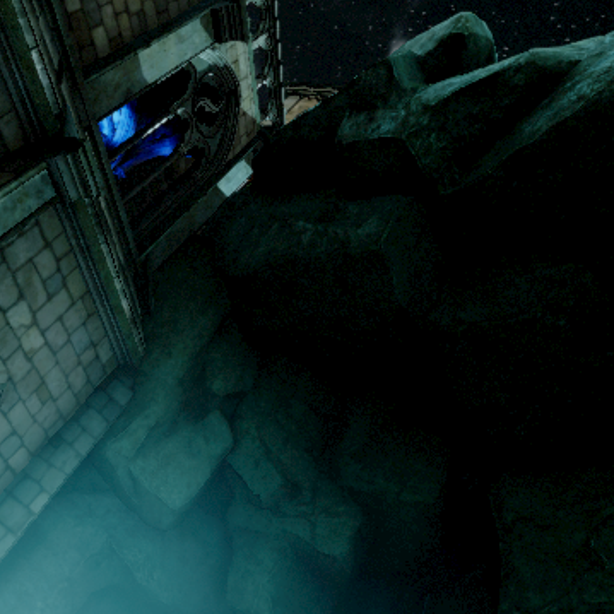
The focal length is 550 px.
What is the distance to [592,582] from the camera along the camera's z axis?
720 centimetres

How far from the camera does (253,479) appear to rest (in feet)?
30.1

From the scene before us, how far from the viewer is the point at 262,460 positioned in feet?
30.5

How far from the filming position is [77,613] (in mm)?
8713

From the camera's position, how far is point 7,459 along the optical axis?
7005 millimetres

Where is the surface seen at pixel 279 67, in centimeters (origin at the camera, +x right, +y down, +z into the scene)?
(-74, -582, 1316)

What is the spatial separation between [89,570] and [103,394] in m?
2.86

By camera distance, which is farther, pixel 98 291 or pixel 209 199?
pixel 209 199

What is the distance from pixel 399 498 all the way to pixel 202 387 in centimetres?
366

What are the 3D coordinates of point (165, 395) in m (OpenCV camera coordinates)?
(-2.36, 1.45, 8.74)

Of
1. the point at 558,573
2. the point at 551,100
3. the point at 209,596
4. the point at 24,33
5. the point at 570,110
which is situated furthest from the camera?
the point at 209,596

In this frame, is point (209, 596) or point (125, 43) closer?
point (125, 43)

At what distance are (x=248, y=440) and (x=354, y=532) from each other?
2.26 m

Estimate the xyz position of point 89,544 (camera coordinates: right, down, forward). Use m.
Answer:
(-3.48, 3.77, 8.39)

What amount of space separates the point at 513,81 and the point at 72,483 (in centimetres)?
861

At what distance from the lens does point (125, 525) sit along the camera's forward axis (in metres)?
8.67

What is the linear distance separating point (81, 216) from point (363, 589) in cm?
941

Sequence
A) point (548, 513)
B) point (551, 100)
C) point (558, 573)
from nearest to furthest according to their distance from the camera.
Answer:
point (551, 100)
point (558, 573)
point (548, 513)

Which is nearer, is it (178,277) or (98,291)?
(98,291)

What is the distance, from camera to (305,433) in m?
9.84

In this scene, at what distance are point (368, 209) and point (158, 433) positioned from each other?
15.7ft

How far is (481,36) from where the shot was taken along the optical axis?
29.5 feet

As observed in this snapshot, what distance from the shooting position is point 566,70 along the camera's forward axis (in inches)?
283
